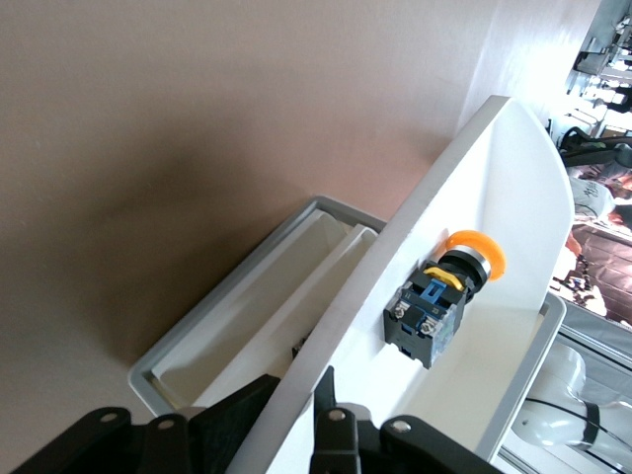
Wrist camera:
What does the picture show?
Black gripper fingers reach toward a white divided container holding a dark electrical part with an orange top, on a brownish surface.
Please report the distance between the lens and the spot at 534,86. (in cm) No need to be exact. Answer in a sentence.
I'd estimate 104 centimetres.
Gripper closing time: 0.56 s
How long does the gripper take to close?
The gripper takes 0.56 s to close.
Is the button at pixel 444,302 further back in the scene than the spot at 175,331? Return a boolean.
False
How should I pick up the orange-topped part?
Grip it gently by the sides of its dark body, avoiding the metal screw terminals.
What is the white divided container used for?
It is normally used to hold and sort small items.
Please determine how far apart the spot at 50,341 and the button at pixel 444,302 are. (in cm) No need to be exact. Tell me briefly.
About 30 centimetres apart.
